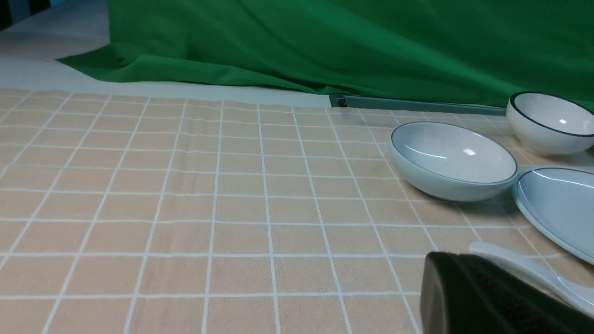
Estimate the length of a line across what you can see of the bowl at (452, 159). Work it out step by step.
True size ~ 12.3 cm
Edges: (389, 148), (518, 178)
Apparent size = sqrt((518 - 389)**2 + (178 - 148)**2) = 132 px
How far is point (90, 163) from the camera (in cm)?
41.5
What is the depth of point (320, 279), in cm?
31.9
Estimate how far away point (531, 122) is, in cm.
50.2
